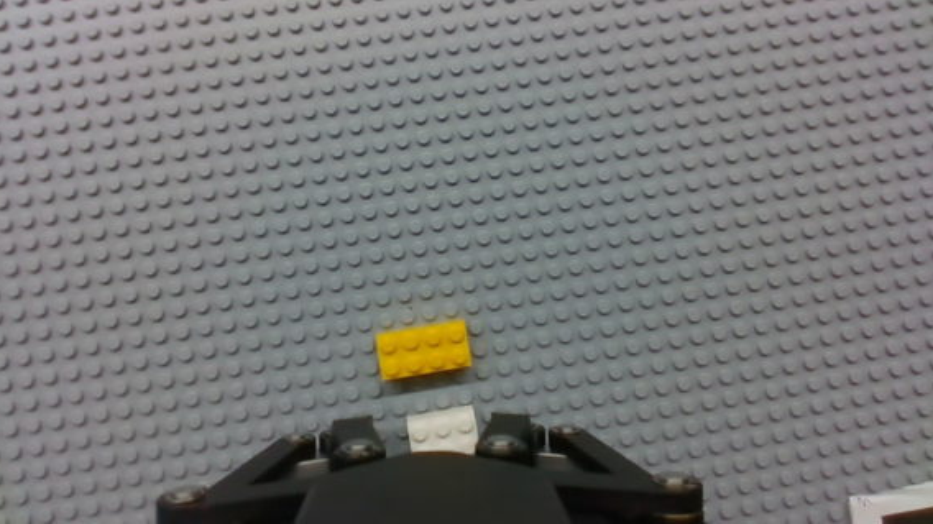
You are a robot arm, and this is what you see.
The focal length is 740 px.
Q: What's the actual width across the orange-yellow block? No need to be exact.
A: Side to side, the width of the orange-yellow block is about 16 mm.
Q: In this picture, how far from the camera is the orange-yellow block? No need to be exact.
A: The orange-yellow block has a depth from the camera of 263 mm.
